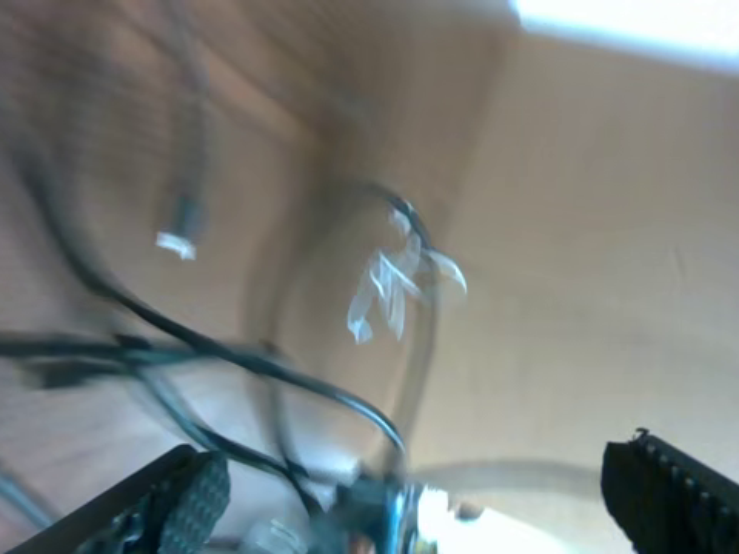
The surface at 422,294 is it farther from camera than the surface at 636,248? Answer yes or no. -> yes
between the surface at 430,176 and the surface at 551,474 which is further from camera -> the surface at 551,474
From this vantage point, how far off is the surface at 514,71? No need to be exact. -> about 0.79 m
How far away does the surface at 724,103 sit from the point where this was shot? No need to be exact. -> about 0.69 m
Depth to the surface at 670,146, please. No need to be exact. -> about 0.71 m
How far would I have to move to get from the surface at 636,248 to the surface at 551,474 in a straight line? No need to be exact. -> about 0.39 m
